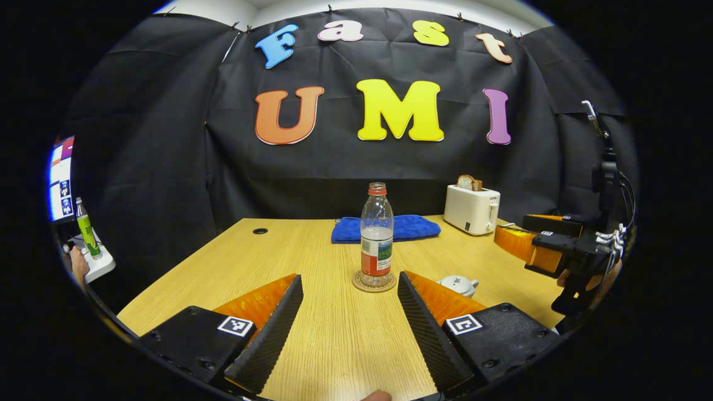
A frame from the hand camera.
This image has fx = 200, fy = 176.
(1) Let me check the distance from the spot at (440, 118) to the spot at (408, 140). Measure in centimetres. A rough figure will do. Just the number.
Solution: 18
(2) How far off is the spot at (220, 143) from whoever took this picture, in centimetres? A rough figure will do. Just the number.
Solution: 68
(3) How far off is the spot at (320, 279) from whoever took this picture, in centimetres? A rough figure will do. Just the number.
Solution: 37
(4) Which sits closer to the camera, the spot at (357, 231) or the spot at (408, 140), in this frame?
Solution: spot at (357, 231)
